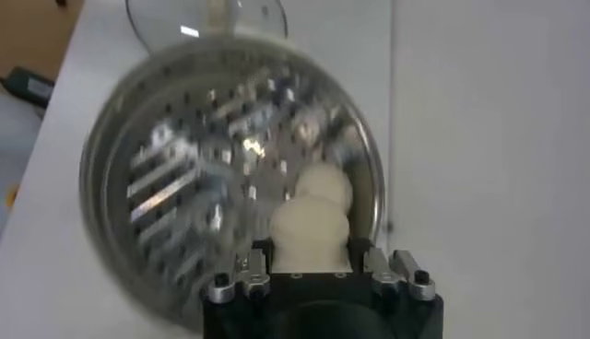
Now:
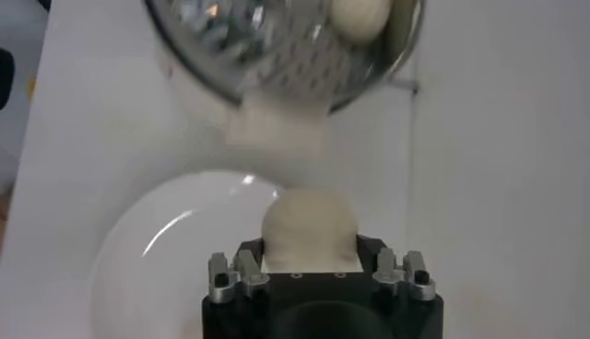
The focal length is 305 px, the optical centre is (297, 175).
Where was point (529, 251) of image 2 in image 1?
out of view
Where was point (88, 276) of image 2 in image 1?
out of view
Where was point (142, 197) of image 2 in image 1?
out of view
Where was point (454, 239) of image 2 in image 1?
out of view
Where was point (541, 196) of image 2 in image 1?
out of view
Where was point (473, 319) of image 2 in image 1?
out of view
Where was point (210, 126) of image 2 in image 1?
hidden
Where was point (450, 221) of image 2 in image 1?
out of view
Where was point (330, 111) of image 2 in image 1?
hidden
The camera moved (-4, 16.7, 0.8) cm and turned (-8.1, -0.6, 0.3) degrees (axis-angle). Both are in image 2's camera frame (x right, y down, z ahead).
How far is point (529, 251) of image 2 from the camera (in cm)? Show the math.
Match in image 1: out of view, so can't triangulate
Estimated depth ≈ 38.3 cm
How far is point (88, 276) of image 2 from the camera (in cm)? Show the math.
Match in image 1: out of view, so can't triangulate
Estimated depth ≈ 38.0 cm
